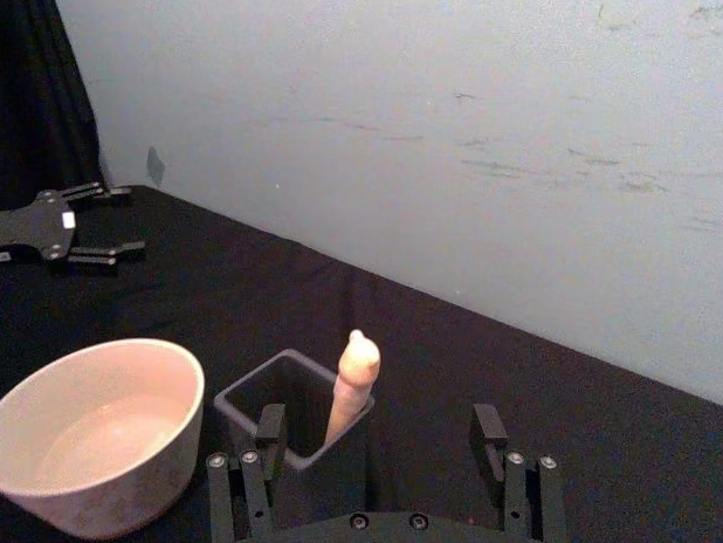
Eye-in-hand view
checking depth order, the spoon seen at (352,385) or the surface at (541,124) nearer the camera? The spoon seen at (352,385)
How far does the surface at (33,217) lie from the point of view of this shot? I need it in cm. Around 38.8 cm
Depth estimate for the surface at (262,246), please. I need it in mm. Around 641 mm
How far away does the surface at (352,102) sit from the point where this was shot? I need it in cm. Around 50.4 cm
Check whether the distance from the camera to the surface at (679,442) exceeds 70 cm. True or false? False
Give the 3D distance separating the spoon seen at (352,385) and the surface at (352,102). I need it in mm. Around 383 mm
